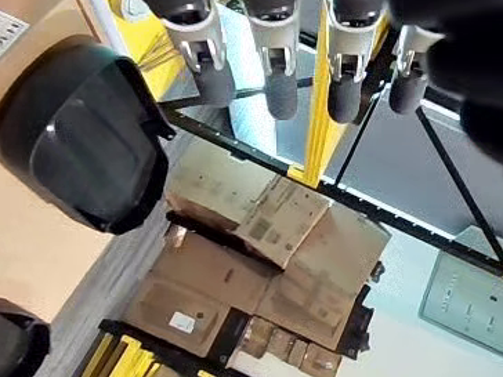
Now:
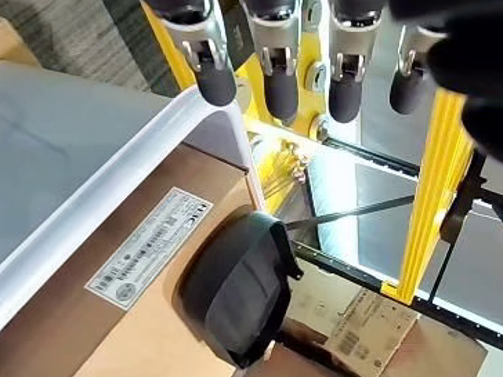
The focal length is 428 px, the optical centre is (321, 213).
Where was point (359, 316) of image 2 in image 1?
[272, 204]
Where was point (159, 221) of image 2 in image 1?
out of view
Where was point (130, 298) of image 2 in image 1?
out of view
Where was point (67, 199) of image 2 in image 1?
out of view
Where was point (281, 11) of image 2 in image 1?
on the gripper
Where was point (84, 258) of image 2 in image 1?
out of view
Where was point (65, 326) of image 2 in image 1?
out of view
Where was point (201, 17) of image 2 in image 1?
on the gripper
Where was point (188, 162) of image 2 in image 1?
out of view
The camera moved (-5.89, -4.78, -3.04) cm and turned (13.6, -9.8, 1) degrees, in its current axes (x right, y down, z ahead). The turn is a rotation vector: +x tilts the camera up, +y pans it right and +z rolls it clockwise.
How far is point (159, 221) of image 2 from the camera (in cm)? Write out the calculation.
Same point in image 1: out of view, so can't triangulate
Depth by eye ≈ 41.4 cm
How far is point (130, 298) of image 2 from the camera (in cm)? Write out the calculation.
Same point in image 1: out of view, so can't triangulate
Depth by eye ≈ 37.5 cm
